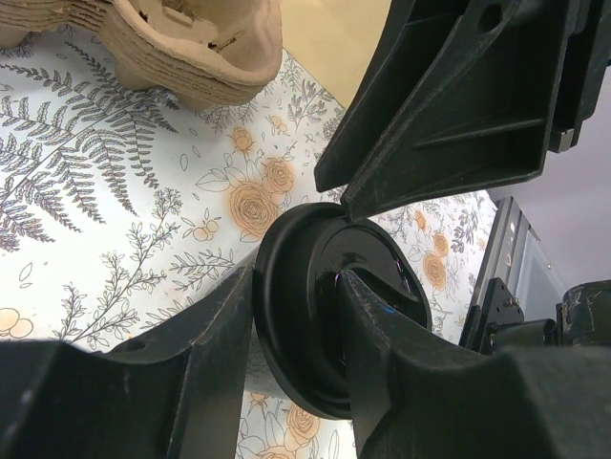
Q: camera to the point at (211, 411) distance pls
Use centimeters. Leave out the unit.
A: 7.8
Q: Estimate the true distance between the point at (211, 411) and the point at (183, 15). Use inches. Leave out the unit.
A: 10.0
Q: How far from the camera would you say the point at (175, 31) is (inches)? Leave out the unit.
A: 9.5
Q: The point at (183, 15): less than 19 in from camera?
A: yes
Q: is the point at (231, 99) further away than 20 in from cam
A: no
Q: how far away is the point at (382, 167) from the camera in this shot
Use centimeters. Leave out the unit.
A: 14.1
